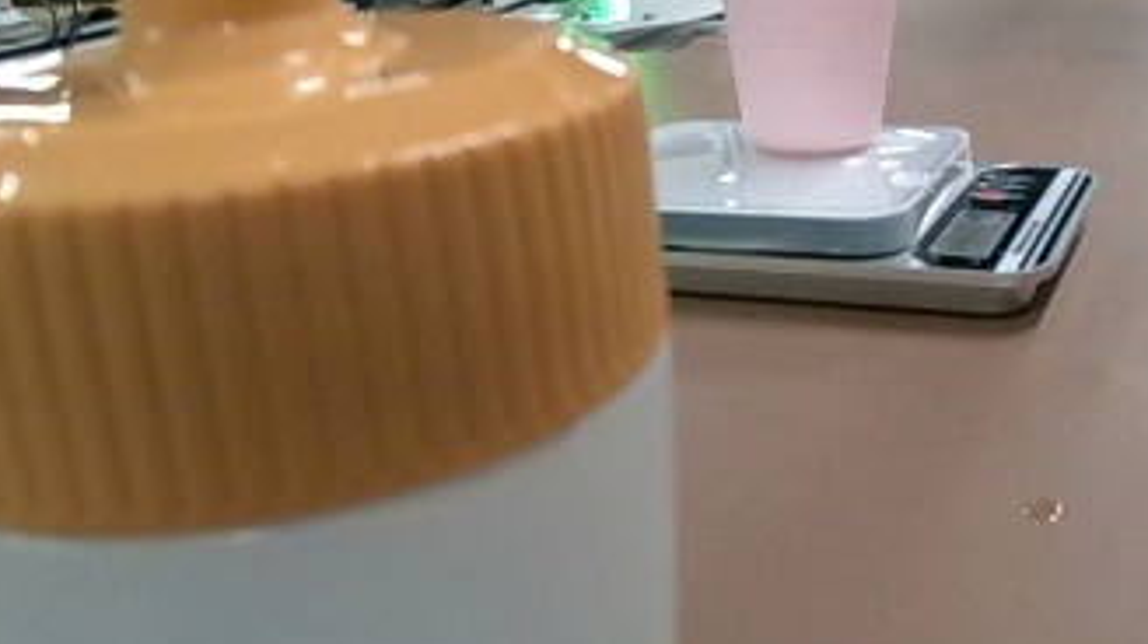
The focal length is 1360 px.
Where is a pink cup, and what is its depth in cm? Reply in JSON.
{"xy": [806, 1], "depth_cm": 53.7}
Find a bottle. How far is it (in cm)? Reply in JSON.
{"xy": [253, 327], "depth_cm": 6.8}
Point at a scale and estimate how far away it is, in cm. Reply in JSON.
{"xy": [890, 222], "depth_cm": 48.0}
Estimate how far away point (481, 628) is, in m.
0.080
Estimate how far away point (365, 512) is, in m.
0.073
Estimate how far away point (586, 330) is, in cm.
7.9
